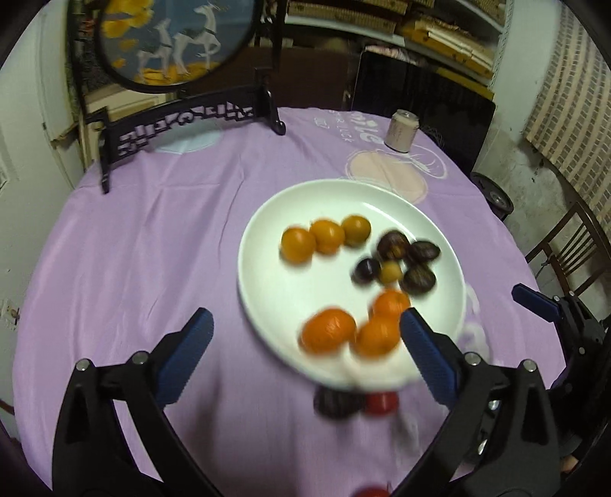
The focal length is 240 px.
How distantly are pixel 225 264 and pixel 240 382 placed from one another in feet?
0.41

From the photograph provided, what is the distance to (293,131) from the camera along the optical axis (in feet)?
1.53

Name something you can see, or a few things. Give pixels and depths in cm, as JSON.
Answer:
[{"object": "dark fruit", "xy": [336, 401], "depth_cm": 15.8}]

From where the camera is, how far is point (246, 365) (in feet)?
0.61

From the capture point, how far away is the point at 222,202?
0.987ft

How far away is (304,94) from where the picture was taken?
97.9 cm

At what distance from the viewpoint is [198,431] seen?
13.5 cm

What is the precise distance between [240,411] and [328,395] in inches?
3.04

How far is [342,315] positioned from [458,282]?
163mm

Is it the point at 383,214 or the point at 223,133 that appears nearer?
the point at 383,214

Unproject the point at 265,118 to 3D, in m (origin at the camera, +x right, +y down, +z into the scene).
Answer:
(-0.091, -0.287, 0.483)

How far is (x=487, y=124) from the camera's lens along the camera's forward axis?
1031 millimetres

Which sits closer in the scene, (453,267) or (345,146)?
(453,267)

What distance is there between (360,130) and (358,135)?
3.2 cm

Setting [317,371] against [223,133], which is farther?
[223,133]

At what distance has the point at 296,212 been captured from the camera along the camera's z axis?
0.943 ft

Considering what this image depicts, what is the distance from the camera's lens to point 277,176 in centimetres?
35.8

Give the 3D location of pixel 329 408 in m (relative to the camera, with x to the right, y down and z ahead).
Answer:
(0.019, 0.133, 0.155)
